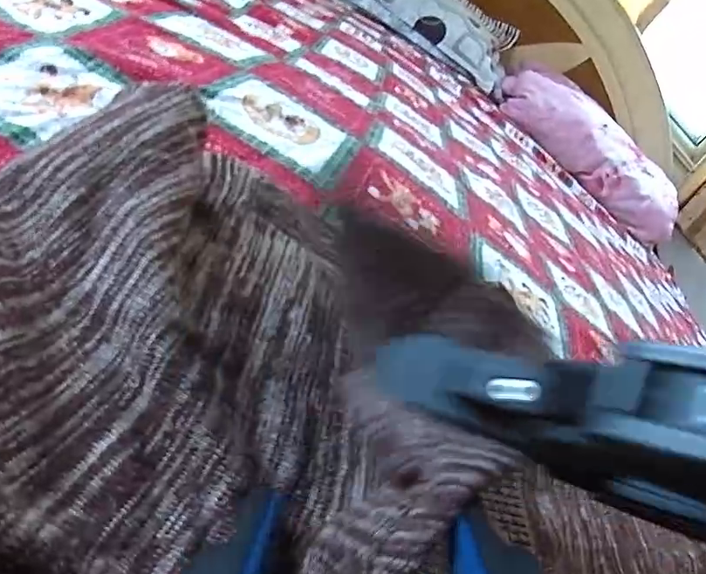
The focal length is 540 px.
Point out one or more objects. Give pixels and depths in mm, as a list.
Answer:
- brown striped knit sweater (44,367): 104 mm
- pink cushion (586,156): 1202 mm

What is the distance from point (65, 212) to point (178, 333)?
49 mm

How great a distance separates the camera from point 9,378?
9.6 centimetres

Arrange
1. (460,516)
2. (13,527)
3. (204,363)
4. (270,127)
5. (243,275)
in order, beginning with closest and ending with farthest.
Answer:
(13,527) → (460,516) → (204,363) → (243,275) → (270,127)

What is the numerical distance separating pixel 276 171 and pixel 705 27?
1870 millimetres

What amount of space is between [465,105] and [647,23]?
1022mm

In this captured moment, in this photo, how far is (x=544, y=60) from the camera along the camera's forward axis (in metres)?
1.46

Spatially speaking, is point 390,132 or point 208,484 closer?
point 208,484

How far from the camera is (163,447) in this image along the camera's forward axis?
112 mm

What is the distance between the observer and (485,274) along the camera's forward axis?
12.92 inches

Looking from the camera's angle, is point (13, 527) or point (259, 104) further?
point (259, 104)

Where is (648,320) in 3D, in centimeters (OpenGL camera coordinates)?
(38.3, -3.2, -61.9)

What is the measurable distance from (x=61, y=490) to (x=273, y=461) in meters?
0.05

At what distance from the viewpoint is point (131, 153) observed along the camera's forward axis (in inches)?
6.36

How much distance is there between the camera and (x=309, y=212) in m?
0.23

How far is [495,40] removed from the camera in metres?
1.31

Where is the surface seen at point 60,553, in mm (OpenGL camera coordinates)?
(-55, -48, -80)

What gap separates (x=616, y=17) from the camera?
1344mm
